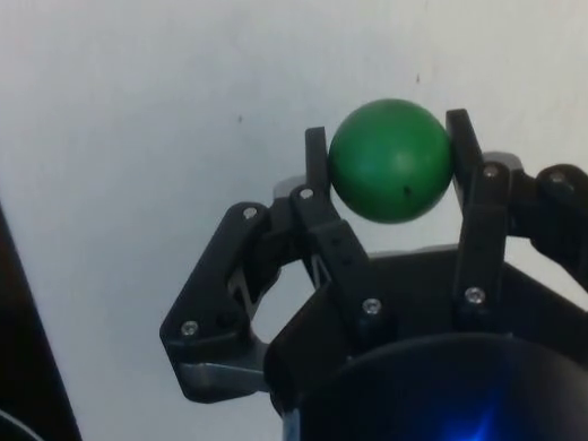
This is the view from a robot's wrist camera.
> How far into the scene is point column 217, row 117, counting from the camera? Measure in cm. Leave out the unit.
44.2
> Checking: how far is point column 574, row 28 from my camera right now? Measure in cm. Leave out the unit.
38.4
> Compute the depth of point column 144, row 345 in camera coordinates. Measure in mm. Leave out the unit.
555
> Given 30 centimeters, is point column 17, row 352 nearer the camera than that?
No.
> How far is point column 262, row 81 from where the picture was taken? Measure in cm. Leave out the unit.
42.6
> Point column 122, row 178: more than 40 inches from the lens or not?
No.
